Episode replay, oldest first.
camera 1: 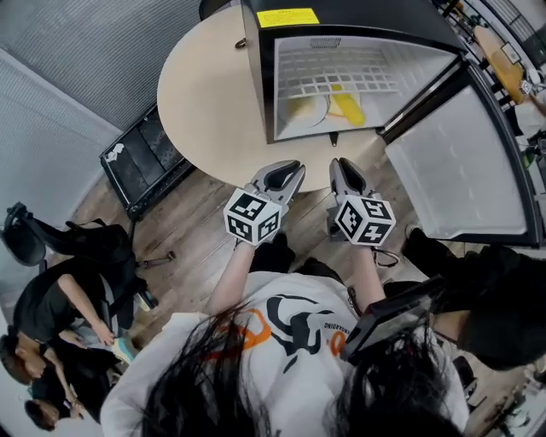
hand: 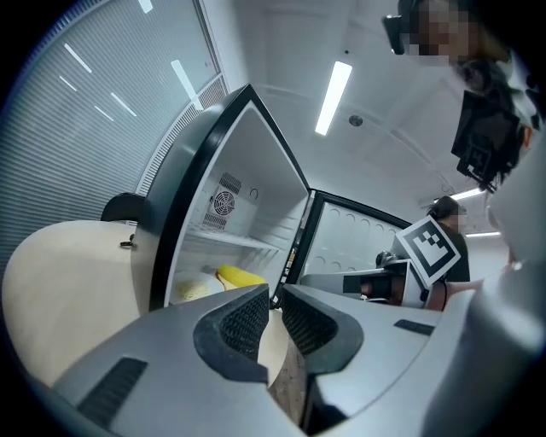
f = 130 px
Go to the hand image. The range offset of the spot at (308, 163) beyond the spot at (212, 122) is 288 cm.
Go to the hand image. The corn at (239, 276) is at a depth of 35 cm.
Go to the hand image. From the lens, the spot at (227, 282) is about 34 cm away.
